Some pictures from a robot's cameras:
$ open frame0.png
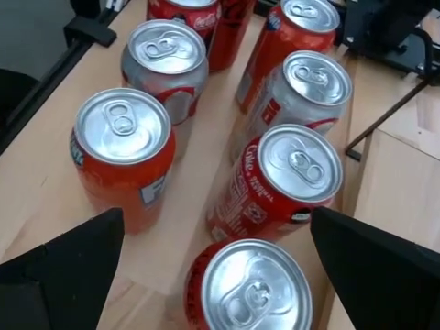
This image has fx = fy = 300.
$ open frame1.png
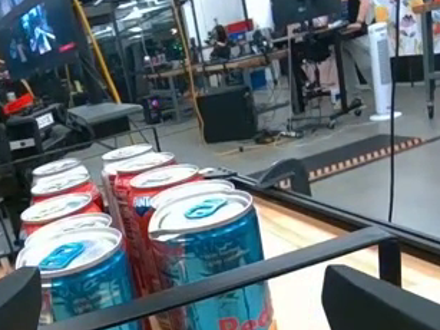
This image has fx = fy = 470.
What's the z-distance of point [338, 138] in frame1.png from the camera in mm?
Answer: It's 4253 millimeters away.
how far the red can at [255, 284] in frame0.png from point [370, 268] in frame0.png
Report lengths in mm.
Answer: 74 millimeters
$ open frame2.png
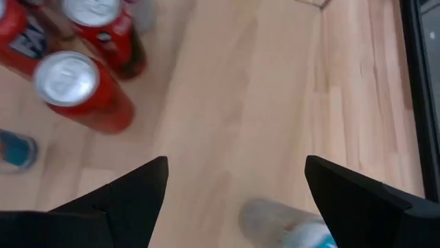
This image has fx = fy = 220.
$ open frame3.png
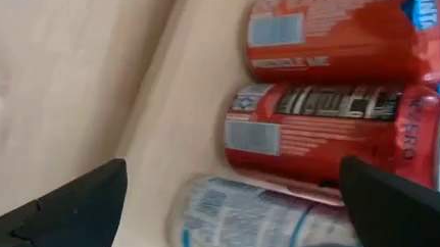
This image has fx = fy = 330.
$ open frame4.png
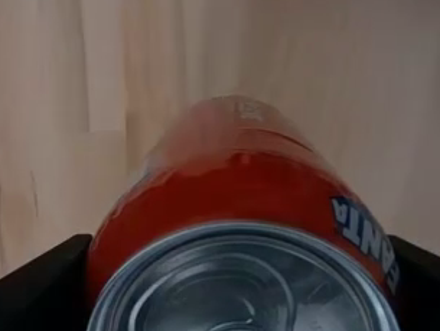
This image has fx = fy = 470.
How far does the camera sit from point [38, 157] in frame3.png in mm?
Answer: Roughly 173 millimeters.
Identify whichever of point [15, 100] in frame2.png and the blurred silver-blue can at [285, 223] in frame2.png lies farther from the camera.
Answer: Point [15, 100] in frame2.png is farther.
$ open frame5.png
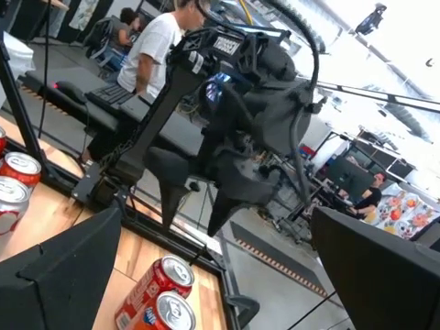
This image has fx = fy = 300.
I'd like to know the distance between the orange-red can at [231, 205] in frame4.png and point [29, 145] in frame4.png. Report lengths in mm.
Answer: That's roughly 234 millimeters.
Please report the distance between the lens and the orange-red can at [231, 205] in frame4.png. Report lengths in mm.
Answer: About 78 millimeters.
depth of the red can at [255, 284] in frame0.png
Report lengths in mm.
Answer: Depth: 143 millimeters.
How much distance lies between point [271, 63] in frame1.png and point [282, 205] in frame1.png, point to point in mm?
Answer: 4557 millimeters or so.
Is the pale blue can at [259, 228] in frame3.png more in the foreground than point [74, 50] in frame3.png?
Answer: Yes.
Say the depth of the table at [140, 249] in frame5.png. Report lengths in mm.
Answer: I'd say 666 millimeters.
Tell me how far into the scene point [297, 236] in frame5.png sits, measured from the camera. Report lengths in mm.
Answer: That's 4719 millimeters.
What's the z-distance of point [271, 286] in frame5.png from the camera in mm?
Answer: About 2898 millimeters from the camera.
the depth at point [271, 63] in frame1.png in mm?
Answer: Depth: 5117 millimeters.
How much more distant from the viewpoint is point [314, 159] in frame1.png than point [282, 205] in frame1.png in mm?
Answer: 3081 millimeters, approximately.
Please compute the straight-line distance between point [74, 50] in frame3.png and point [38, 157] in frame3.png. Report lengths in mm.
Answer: The distance is about 63 millimeters.
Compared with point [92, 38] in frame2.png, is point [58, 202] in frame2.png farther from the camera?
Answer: Yes.
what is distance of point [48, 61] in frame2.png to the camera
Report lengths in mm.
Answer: Around 204 millimeters.
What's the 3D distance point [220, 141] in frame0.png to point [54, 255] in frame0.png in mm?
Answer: Best guess: 270 millimeters.
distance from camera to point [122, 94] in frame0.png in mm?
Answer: Maybe 178 millimeters.
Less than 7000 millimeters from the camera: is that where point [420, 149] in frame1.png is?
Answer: Yes.
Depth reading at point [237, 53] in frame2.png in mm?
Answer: It's roughly 321 millimeters from the lens.
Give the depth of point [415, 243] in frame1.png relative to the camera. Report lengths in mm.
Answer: 507 millimeters from the camera.
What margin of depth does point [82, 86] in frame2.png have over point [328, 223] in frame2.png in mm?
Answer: 117 millimeters.
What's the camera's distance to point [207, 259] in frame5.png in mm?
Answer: It's about 794 millimeters away.
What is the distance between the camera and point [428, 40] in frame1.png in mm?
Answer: About 4301 millimeters.
